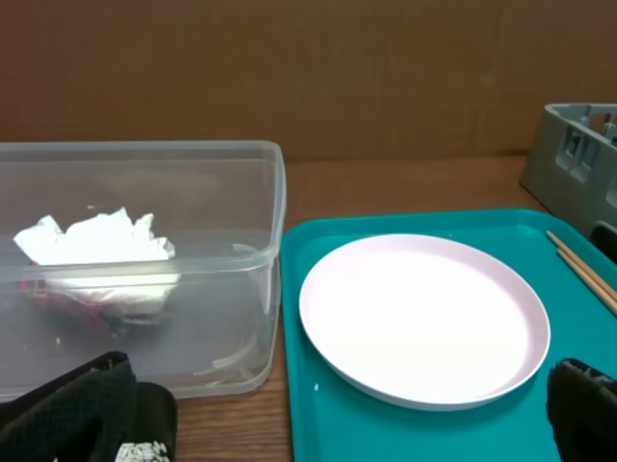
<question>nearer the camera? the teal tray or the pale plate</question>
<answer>The teal tray</answer>
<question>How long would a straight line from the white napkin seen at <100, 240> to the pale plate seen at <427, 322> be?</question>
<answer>0.258m</answer>
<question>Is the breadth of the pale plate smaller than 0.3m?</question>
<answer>Yes</answer>
